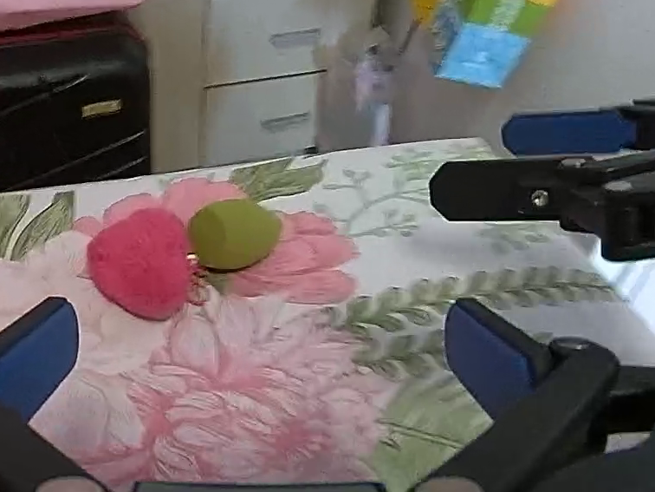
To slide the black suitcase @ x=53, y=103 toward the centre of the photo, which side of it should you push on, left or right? left
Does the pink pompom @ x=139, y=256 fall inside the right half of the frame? no
